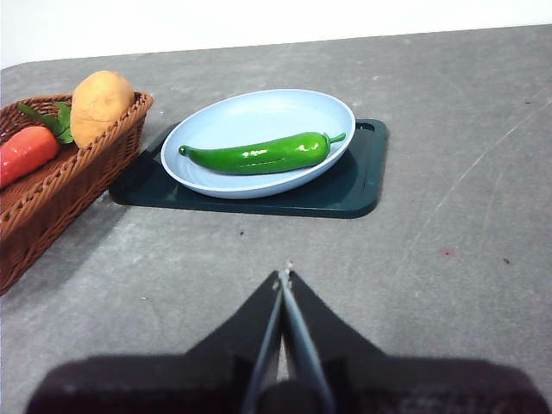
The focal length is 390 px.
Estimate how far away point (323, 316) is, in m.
0.096
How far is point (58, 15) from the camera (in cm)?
79.6
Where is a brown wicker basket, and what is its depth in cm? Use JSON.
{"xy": [52, 194], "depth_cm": 30.4}
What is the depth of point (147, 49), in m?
0.799
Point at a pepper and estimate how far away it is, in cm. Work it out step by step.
Position in the image: (260, 154)
Edges: (196, 162), (329, 148)
Span in the image = sqrt((329 - 196)**2 + (162 - 148)**2) = 134 px
Actual span ~ 13.2 cm
Depth = focal length * actual span / span in the image = 390 * 13.2 / 134 = 38.4 cm
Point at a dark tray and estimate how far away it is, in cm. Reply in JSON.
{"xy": [358, 185], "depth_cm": 34.4}
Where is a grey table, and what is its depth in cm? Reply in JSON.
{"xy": [448, 285], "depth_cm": 25.4}
